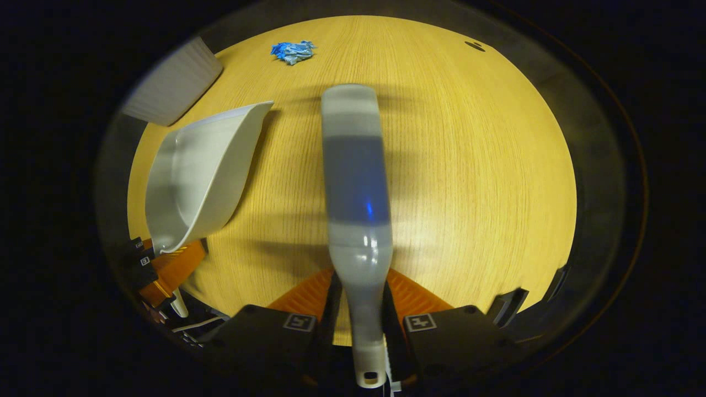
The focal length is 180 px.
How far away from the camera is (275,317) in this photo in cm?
6.2

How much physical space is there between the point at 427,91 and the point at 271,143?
0.167 m

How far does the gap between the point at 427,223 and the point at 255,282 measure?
181 mm

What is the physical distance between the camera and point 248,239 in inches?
5.80

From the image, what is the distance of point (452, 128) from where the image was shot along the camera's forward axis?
13.5 cm

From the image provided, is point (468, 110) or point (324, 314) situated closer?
point (324, 314)

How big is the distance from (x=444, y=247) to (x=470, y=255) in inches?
1.30

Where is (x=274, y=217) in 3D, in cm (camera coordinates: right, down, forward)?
(-7.0, 1.5, 14.5)

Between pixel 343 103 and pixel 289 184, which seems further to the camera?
pixel 289 184

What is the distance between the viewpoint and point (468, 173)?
13.4 centimetres

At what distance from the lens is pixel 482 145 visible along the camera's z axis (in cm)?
13.2

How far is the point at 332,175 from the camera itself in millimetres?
97

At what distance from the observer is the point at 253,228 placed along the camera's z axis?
0.147 meters

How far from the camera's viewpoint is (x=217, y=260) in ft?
0.491

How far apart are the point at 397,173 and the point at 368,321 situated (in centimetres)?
12.8

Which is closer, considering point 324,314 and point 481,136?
point 324,314

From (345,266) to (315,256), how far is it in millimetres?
56

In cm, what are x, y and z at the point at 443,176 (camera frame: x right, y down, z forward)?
(7.7, -2.5, 13.6)

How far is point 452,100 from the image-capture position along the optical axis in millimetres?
134

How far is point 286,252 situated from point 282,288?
4.5 cm

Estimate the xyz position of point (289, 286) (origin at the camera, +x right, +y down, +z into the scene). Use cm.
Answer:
(-6.2, 9.3, 14.5)
